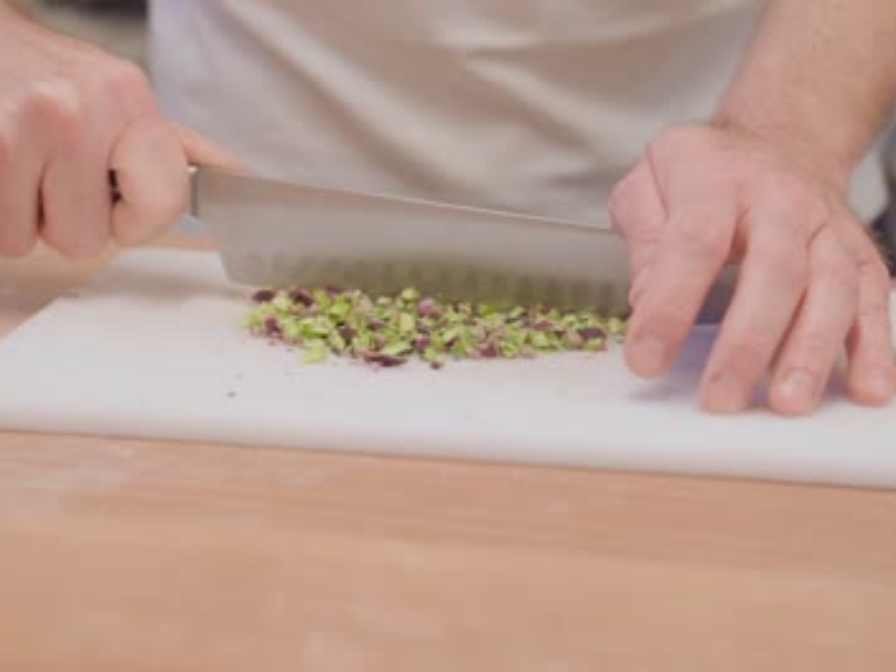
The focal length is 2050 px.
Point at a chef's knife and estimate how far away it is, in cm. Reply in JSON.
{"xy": [403, 245], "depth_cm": 81.4}
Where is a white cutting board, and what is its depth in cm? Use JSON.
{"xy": [451, 411], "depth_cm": 71.5}
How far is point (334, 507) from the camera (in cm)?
66.8
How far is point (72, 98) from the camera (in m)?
0.778
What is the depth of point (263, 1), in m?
0.938
